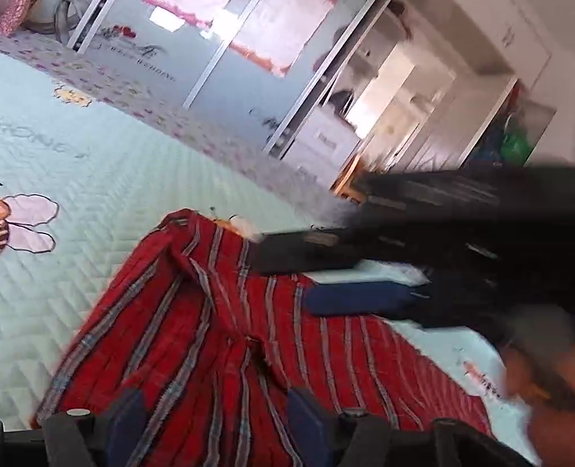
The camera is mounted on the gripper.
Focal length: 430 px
Now find how far point (468, 124) is from point (532, 116). Give it in cm. Format: JSON
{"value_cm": 50}

Find the depth of point (261, 48). Give it in cm. Format: JSON
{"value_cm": 219}

Does point (467, 41) appear closer to the camera than point (305, 343) in this picture? Format: JSON
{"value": false}

Figure out whether point (532, 116) or point (332, 208) is nearer the camera. Format: JSON
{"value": "point (332, 208)"}

What's the distance between point (332, 208) and point (305, 343)? Give it in cm. Format: JSON
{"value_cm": 109}

Camera-to-point (468, 124) range? Give it in cm. Format: JSON
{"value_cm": 270}

How far away does point (401, 140) sit from the point where this was shot? Give it in cm. Format: JSON
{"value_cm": 323}

